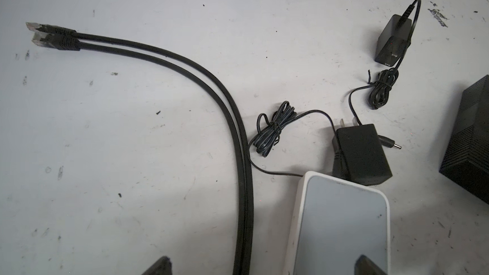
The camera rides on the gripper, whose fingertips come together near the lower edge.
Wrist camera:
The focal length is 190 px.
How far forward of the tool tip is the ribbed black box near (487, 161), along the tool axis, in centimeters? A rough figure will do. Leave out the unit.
9
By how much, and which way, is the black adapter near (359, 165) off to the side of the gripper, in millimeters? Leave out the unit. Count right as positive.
+86
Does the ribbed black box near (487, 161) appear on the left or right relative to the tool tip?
right
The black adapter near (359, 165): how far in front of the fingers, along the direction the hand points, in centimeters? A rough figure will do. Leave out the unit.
8
